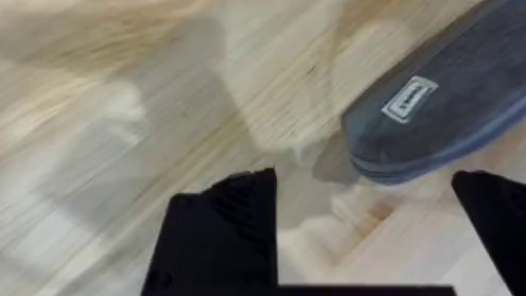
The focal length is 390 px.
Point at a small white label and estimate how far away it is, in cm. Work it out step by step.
Position in the image: (400, 107)
Endpoints: (391, 118), (428, 80)
Size in pixels = √((428 - 391)² + (118 - 80)²) = 53 px
Actual size ≈ 3.8 cm
Depth = focal length · actual size / size in pixels = 390 · 3.8 / 53 = 28.0 cm
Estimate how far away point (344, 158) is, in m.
0.321
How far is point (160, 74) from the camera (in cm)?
26.4
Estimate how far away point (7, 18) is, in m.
0.230
